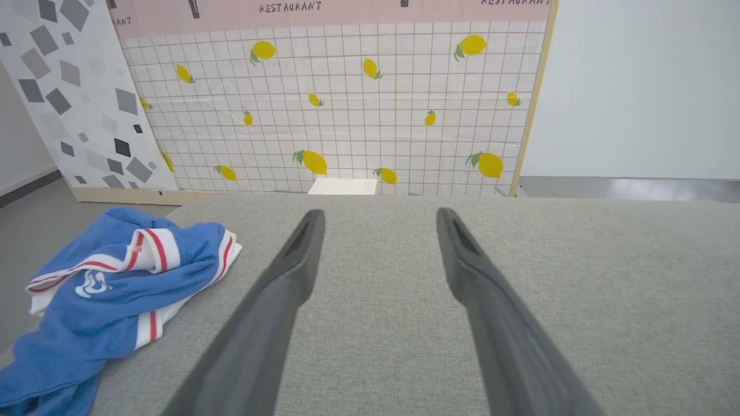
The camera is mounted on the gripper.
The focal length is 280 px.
Q1. I need the actual distance from the garment near <115, 283> to the spot at <137, 147>, not the on-screen one. In cm, please. Leave out the unit.
A1. 104.9

Q2. I want to know how far the garment near <115, 283> is from the camera. In cm, please. Leave out the unit.
A2. 23.6

Q3. Straight-line distance, the spot at <358, 174> to the spot at <599, 14> in cm? Leave out the unit.
A3. 89.3

Q4. Tell me the distance from the viewpoint to the spot at <613, 117>. In cm, please. Leave out the unit.
A4. 96.1

Q5. From the camera, how far is the spot at <137, 147> in cm? Leave out the unit.
A5. 102.6

Q6. Give an estimate of the distance between the spot at <656, 211> and the spot at <378, 33>. In cm, please. Leave out the unit.
A6. 71.8

